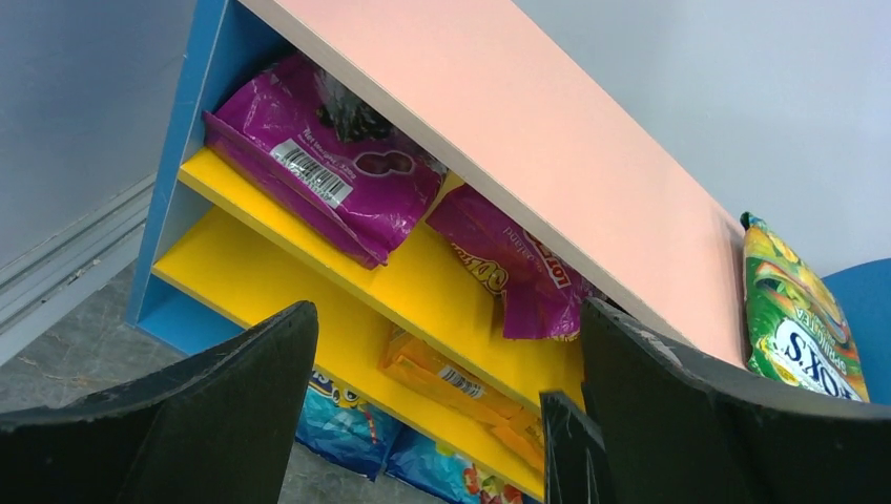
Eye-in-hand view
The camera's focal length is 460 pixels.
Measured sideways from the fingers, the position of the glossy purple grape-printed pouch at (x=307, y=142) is 83 millimeters left.
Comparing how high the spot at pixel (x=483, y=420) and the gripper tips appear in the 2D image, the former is lower.
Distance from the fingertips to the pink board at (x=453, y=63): 150 millimeters.
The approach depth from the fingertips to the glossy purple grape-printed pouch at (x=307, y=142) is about 142 millimeters.
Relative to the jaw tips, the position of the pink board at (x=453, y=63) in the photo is higher.
